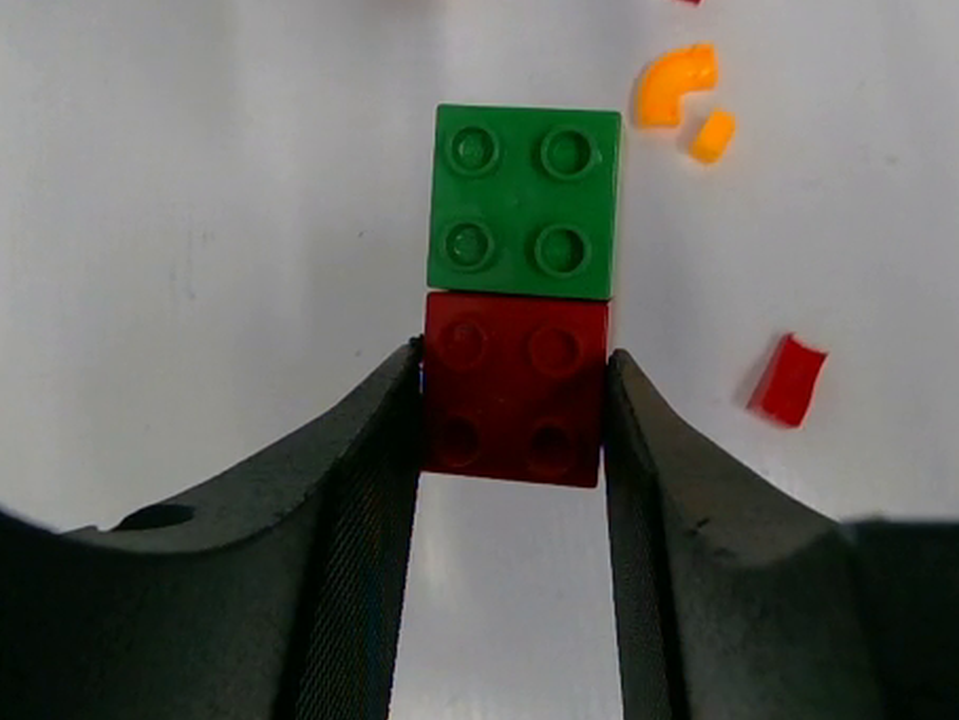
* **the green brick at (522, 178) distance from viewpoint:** 0.137 m.
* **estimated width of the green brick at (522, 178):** 0.030 m.
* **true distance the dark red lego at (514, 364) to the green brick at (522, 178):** 0.031 m.
